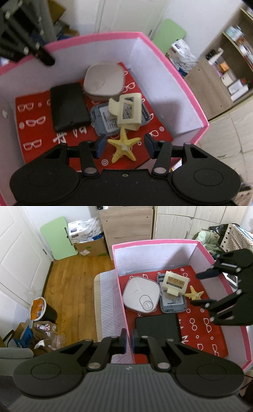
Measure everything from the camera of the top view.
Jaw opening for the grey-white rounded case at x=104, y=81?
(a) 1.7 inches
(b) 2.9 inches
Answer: b
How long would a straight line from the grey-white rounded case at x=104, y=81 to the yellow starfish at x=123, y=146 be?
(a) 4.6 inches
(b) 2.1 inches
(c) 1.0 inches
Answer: a
